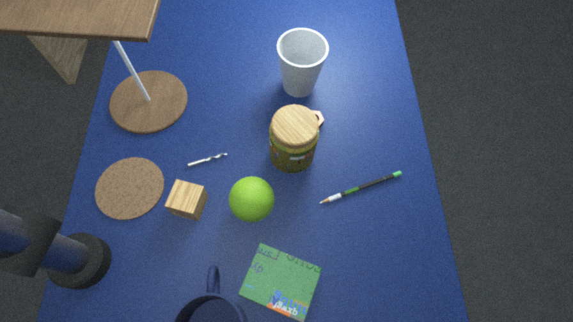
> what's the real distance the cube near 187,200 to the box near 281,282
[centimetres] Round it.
17 cm
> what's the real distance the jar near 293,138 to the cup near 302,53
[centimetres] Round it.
21 cm
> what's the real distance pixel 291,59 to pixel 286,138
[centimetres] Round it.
21 cm
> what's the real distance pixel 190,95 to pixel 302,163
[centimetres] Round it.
25 cm
